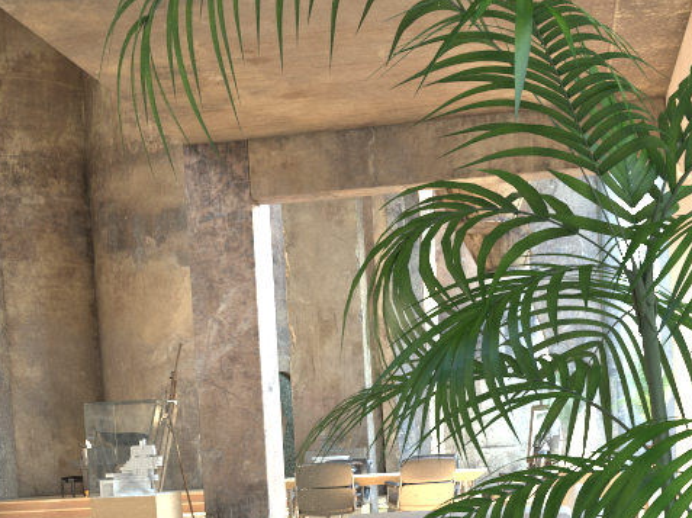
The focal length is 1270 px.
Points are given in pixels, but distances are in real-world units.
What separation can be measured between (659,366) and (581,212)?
16.2 metres

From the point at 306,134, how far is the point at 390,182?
0.88 metres

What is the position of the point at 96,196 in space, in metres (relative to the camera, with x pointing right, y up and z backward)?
(-5.22, 1.25, -27.50)

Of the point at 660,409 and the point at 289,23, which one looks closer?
the point at 660,409

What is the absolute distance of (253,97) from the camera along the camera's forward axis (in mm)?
10613

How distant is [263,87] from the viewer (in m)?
10.4

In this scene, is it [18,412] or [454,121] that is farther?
[18,412]

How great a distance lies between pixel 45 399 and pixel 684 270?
86.0ft

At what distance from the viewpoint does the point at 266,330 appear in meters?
12.0

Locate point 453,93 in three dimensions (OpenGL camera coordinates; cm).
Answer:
(87, 130, -1085)

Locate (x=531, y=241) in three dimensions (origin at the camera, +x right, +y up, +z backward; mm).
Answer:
(263, 22, -1855)

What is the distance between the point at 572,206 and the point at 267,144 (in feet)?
23.0

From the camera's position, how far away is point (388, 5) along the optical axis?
8.67m

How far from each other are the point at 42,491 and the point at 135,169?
689cm

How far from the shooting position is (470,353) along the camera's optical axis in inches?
68.9

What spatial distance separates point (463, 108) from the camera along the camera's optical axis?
1.61 meters

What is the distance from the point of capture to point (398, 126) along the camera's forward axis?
38.4ft

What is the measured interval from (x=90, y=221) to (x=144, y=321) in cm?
333

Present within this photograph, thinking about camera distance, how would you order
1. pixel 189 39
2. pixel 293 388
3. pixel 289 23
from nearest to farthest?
1. pixel 189 39
2. pixel 289 23
3. pixel 293 388

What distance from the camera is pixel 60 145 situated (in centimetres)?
2792

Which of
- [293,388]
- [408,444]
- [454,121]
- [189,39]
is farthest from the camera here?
[293,388]

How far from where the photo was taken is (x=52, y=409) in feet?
87.7

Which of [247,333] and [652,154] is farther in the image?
[247,333]
